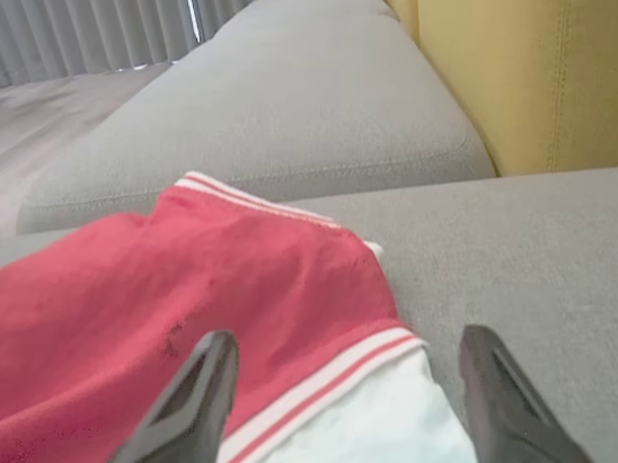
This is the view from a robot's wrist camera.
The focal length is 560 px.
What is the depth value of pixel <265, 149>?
The depth of pixel <265, 149> is 634 millimetres.

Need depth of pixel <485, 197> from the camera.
Relative to the camera, pixel <485, 197> sits at a depth of 372 millimetres.

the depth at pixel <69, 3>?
The camera sees pixel <69, 3> at a depth of 3679 millimetres.

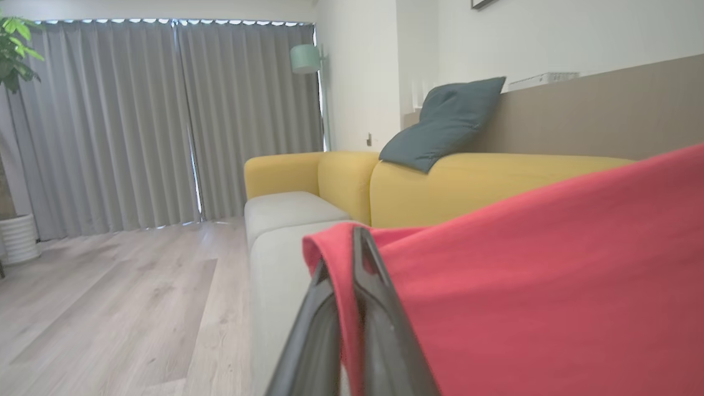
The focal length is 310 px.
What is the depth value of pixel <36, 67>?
The depth of pixel <36, 67> is 2693 millimetres.

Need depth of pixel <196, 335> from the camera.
Relative to the camera, pixel <196, 335> sits at a depth of 1225 millimetres.

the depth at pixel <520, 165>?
The camera sees pixel <520, 165> at a depth of 746 millimetres.

